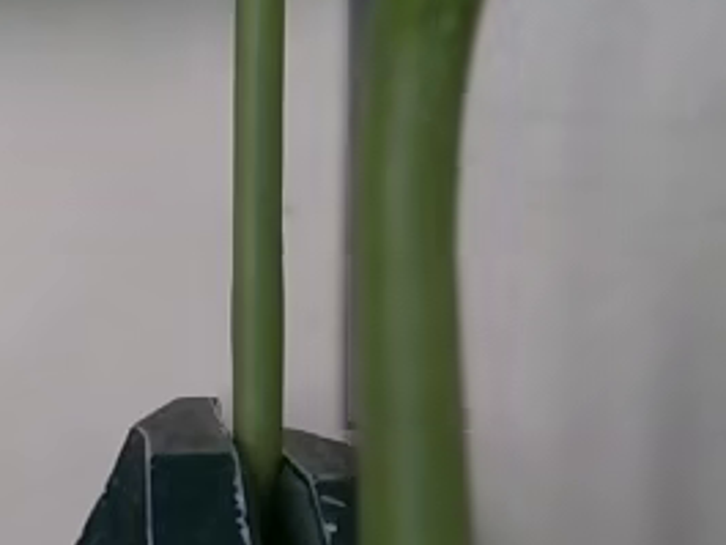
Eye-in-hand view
Tell me how far into the scene pixel (579, 521) sits, measured from the camera. Spell it out.
eleven centimetres
20 centimetres — is pixel (716, 338) closer than that to the camera? (Y/N)
Y
please estimate depth for pixel (275, 524)
Spell it out.
seven centimetres
In terms of distance from the camera, does pixel (297, 483) exceed pixel (606, 212)? (Y/N)
N
I'd like the distance from the camera to pixel (253, 130). Spell it out.
eight centimetres
What's the distance to pixel (275, 439) from the camera position? Spell it out.
eight centimetres
